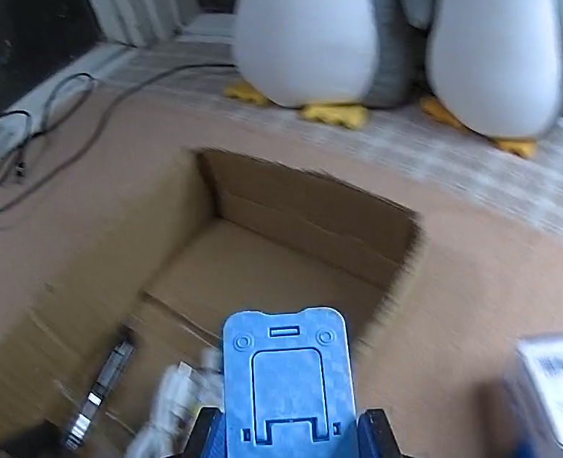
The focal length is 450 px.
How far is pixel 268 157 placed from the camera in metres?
0.376

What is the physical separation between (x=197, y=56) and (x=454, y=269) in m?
0.447

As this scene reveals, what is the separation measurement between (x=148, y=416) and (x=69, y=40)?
0.587m

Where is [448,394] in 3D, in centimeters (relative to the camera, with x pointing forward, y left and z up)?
(21.2, -8.8, -8.4)

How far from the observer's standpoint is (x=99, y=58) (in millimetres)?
607

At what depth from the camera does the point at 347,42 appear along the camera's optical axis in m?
0.351

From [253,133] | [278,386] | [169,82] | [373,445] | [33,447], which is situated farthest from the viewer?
[169,82]

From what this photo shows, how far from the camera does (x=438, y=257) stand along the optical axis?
0.903 ft

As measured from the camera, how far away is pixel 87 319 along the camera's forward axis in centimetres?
25.8

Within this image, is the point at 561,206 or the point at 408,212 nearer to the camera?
the point at 408,212

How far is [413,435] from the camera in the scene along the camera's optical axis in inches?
7.91

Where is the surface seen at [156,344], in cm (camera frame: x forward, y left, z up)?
(26.1, 7.7, -6.9)

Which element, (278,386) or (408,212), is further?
(408,212)

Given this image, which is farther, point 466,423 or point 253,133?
point 253,133

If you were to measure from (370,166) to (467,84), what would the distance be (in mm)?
104

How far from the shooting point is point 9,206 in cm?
41.4

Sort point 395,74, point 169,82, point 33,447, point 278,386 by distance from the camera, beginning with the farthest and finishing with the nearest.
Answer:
point 169,82
point 395,74
point 33,447
point 278,386

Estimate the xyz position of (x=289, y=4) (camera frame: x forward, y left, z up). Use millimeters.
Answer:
(348, -6, 191)

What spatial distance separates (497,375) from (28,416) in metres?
0.281

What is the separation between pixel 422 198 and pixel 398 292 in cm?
14.6

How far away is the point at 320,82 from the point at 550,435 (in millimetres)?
322

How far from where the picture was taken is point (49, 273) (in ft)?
1.087

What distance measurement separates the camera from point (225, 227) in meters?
0.316
